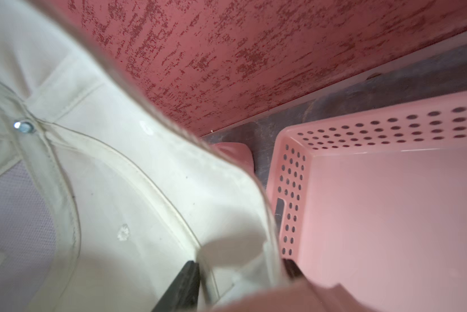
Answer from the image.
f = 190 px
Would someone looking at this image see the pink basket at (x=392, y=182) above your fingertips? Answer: Yes.
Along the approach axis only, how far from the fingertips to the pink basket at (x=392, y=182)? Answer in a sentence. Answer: The pink basket at (x=392, y=182) lies ahead of the gripper tips, along the gripper axis, by 13.5 centimeters.
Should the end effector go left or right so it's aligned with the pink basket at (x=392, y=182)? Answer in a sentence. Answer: Aligning the TCP with the pink basket at (x=392, y=182) requires a shift to the right.
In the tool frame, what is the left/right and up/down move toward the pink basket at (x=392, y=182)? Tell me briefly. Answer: The gripper should go 18.6 centimeters right and 3.5 centimeters down.
